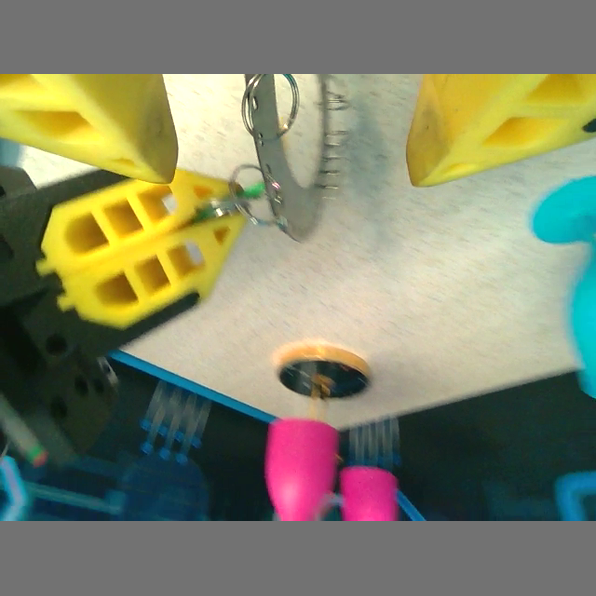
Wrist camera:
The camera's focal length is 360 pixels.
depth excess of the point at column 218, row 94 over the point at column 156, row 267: 16.4 centimetres
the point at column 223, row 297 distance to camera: 49.5 centimetres
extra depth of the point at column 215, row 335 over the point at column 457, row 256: 19.1 centimetres
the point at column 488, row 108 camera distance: 6.0 centimetres
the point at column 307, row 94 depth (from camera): 27.7 centimetres
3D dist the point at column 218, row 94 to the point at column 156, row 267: 22.4 centimetres
